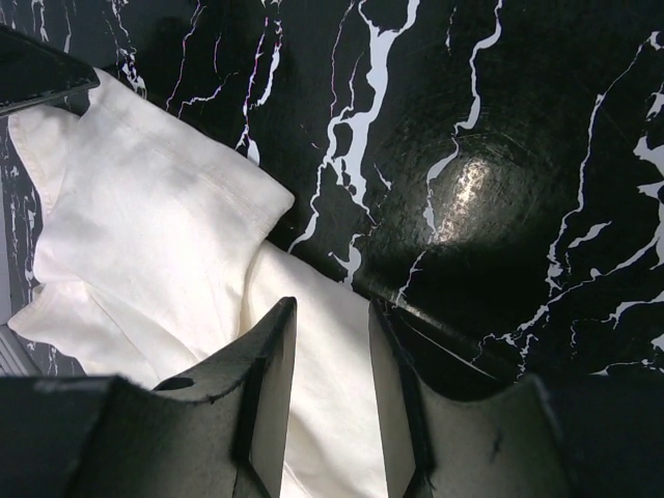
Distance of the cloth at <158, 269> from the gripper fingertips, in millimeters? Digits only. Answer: 119
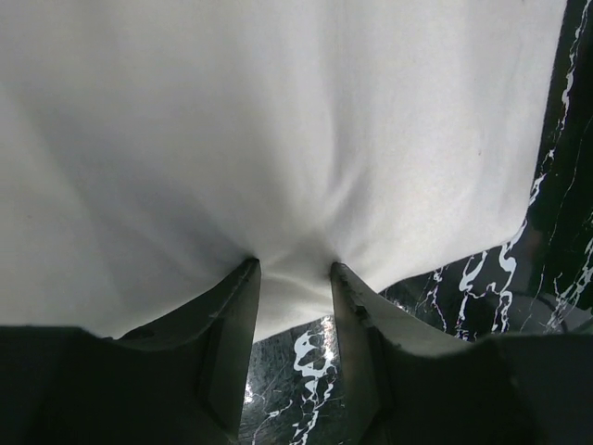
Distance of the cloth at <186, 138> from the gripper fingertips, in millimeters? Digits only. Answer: 67
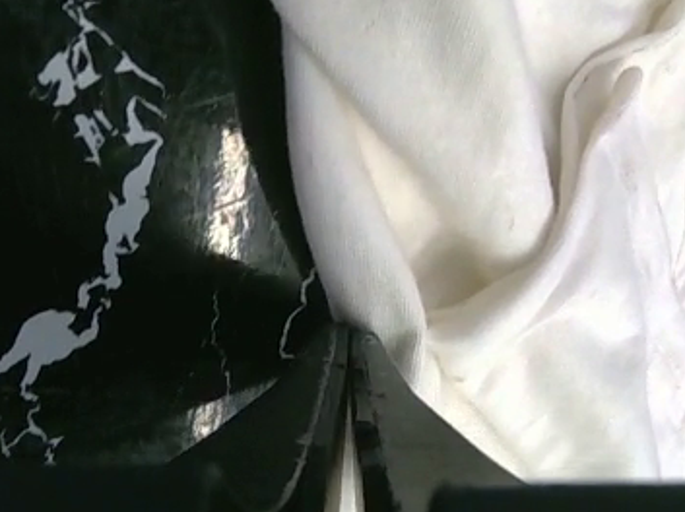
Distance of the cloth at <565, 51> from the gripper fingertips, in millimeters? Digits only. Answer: 80
